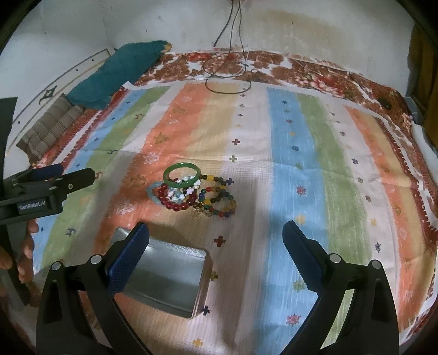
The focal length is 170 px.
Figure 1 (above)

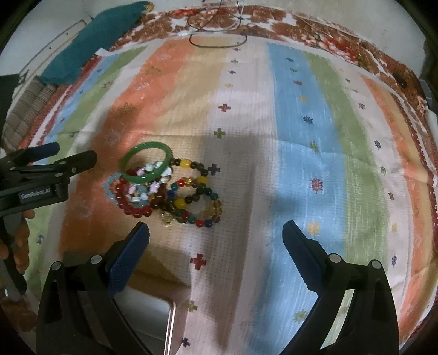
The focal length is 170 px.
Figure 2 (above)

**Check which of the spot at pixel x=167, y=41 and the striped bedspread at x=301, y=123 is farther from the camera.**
The spot at pixel x=167, y=41 lies farther out.

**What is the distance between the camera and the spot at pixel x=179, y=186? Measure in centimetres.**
The camera is 20.8cm from the spot at pixel x=179, y=186.

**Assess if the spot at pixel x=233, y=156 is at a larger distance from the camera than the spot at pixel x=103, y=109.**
no

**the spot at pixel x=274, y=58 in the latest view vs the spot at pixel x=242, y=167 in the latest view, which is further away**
That would be the spot at pixel x=274, y=58 in the latest view.

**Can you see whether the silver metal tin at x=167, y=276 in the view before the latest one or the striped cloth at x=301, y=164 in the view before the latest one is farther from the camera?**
The striped cloth is deeper.

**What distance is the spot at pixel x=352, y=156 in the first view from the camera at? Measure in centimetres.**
Maybe 34.1cm.

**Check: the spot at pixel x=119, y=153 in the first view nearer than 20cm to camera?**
no

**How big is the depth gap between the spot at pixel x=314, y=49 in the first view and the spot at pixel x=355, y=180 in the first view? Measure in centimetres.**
29.5cm, approximately.

